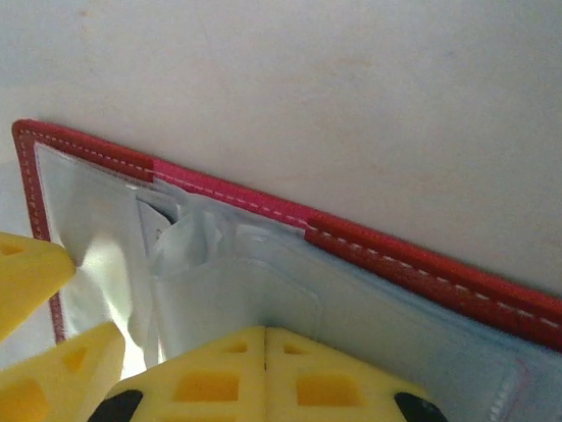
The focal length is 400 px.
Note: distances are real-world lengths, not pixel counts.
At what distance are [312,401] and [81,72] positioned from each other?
9.7 cm

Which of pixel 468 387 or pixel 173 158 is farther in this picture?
pixel 173 158

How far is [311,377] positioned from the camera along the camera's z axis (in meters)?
0.07

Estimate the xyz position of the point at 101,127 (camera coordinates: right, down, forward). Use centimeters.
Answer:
(-4.9, -2.3, 10.6)

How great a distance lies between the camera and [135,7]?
85 mm

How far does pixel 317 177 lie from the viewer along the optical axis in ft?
0.25

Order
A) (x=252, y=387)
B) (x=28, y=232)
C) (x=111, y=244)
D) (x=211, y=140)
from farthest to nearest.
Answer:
(x=28, y=232) → (x=111, y=244) → (x=211, y=140) → (x=252, y=387)

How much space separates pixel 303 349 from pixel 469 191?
0.04 m

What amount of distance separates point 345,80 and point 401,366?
0.183ft

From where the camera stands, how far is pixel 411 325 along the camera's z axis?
0.08 metres

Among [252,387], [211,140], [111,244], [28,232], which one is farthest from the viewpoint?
[28,232]

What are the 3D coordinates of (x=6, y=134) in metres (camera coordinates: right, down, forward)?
(-0.097, -0.027, 0.136)

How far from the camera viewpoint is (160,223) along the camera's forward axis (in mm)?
99

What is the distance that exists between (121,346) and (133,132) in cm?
5.8

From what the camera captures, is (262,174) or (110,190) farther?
(110,190)

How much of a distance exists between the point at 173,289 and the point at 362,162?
57 millimetres

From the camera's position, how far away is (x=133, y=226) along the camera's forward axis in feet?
0.35

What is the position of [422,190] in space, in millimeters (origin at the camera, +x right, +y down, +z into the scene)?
(23, -3, 67)

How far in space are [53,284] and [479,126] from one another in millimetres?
123

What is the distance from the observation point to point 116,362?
0.347 ft

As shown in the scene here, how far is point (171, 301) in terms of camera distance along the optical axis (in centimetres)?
10.0

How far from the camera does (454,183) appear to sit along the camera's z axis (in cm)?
6.4

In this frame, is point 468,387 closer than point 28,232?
Yes
